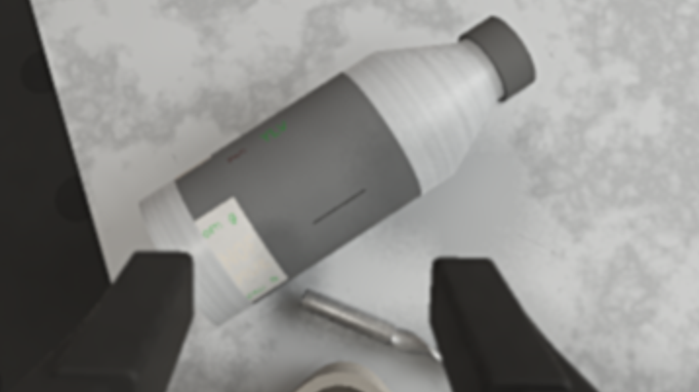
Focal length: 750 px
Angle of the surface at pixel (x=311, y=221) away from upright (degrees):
52
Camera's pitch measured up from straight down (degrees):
9
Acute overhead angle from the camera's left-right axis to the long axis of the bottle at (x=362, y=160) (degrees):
33
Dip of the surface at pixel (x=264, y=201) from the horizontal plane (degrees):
7
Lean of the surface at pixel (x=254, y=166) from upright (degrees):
70
